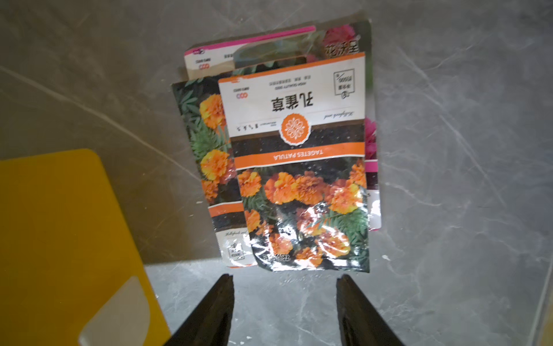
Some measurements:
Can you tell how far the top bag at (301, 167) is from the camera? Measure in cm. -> about 17.3cm
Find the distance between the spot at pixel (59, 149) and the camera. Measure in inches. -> about 7.4in
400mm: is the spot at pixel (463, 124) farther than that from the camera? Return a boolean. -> false
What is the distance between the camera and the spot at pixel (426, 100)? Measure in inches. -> about 6.8in
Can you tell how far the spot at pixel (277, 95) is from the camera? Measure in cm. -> about 15.8cm
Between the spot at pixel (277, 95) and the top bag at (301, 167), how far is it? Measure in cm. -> about 6.0cm
